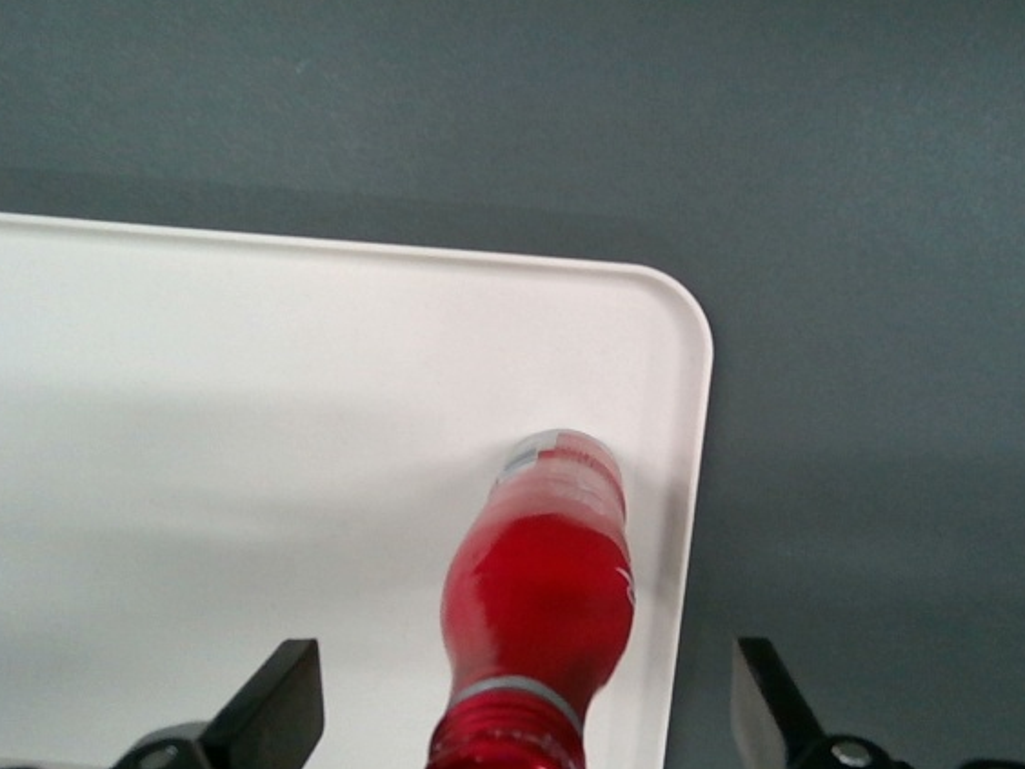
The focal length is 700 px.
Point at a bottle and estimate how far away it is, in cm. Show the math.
Pixel: (538, 588)
Endpoints: (442, 630), (620, 654)
Span in pixels = √((620 − 442)² + (654 − 630)²) = 180 px
True span ≈ 4.3 cm
Depth = focal length × true span / span in pixels = 700 × 4.3 / 180 = 16.7 cm
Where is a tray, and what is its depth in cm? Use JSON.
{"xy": [242, 437], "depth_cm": 29.7}
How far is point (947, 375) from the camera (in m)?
0.287
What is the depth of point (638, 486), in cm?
29.6
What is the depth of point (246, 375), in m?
0.292
